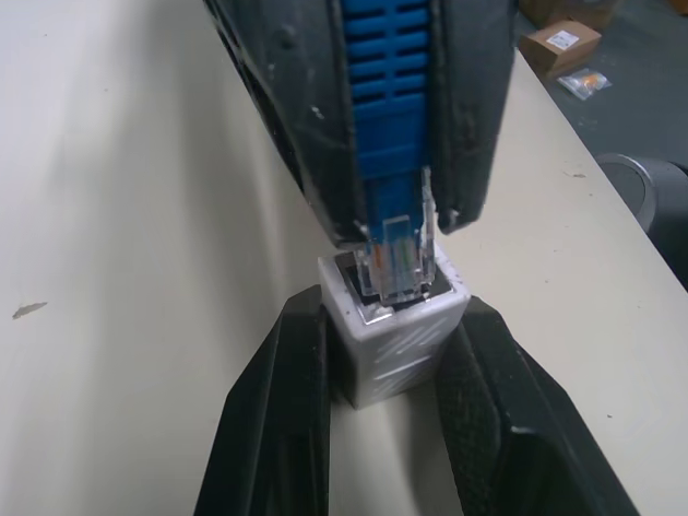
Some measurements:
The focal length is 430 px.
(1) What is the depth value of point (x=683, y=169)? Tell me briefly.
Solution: 28.1 cm from the camera.
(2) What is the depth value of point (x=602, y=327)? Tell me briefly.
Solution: 10.7 cm from the camera.
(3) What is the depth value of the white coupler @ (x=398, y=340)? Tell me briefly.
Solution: 7.1 cm from the camera.
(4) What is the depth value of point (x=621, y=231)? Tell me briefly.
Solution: 12.6 cm from the camera.
